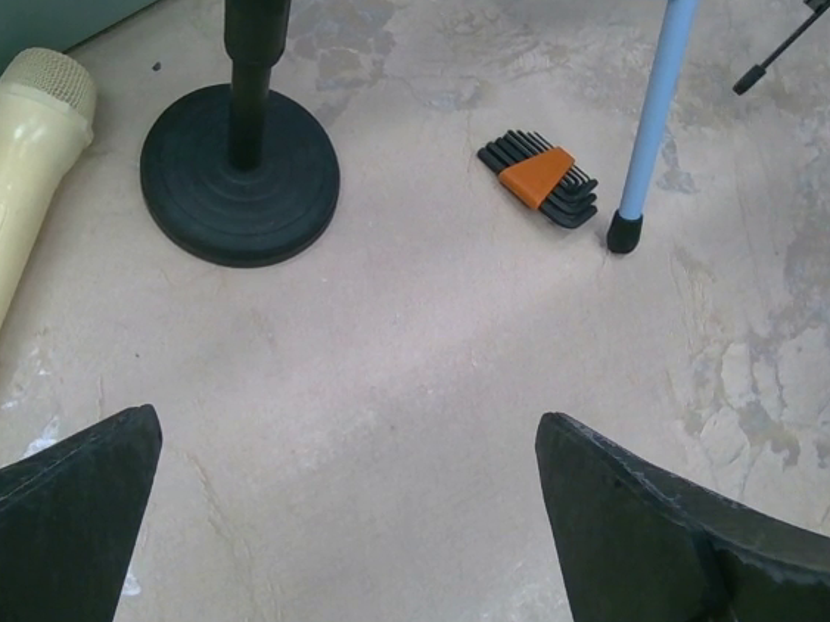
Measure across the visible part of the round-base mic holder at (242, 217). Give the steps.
True size ≈ 10.6 cm
Edge pixels: (142, 162), (338, 192)
Size in pixels = √((338 - 142)² + (192 - 162)²) = 198 px
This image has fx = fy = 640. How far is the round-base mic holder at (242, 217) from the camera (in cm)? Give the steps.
Depth = focal length × true size / size in pixels = 640 × 10.6 / 198 = 34.3 cm
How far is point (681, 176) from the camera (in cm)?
44.1
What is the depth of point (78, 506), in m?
0.107
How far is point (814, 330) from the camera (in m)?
0.429
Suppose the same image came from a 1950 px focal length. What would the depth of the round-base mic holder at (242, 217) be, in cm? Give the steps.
Depth = focal length × true size / size in pixels = 1950 × 10.6 / 198 = 104.4 cm
